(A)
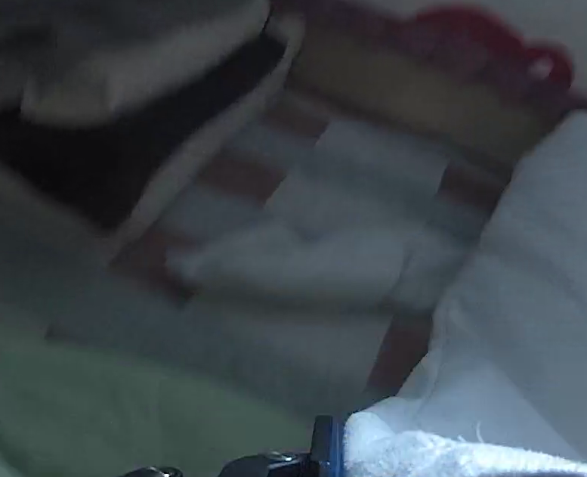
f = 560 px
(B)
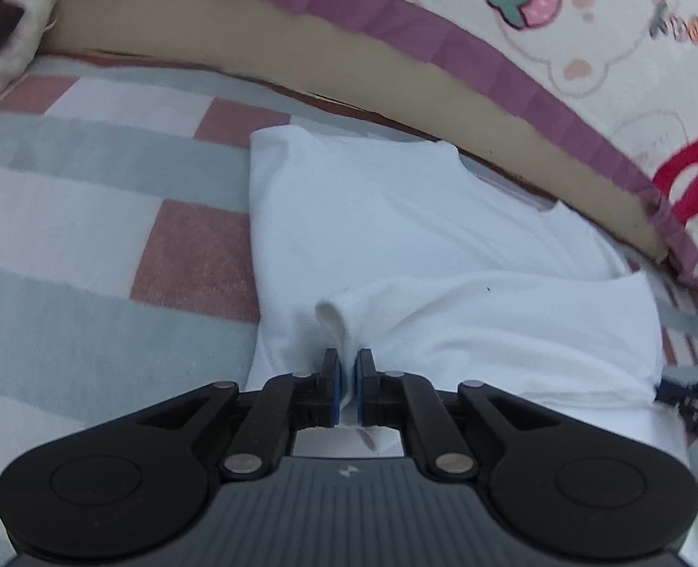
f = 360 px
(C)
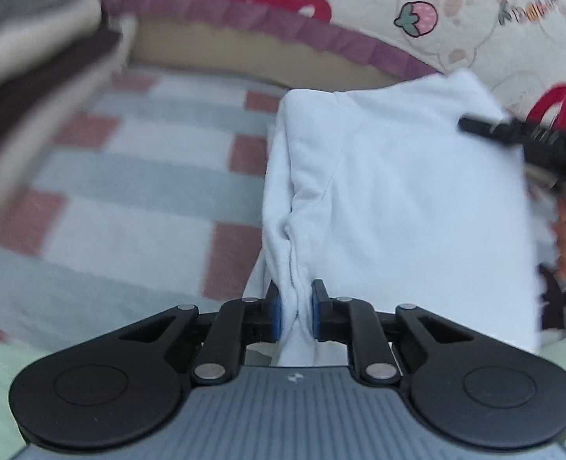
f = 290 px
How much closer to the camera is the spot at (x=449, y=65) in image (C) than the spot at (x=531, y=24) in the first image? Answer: 14.9 cm
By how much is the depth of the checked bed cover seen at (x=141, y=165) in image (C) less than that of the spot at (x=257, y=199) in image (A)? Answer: 24.0 cm
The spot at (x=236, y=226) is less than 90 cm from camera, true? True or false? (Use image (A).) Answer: true
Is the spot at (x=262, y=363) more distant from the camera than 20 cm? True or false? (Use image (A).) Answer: true
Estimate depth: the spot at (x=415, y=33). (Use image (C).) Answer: 35.3 cm
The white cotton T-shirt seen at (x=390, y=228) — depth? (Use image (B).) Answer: 23.2 cm
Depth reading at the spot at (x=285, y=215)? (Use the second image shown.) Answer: 19.7 cm
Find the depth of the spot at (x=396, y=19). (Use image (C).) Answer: 34.1 cm
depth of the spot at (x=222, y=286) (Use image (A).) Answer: 40.3 cm
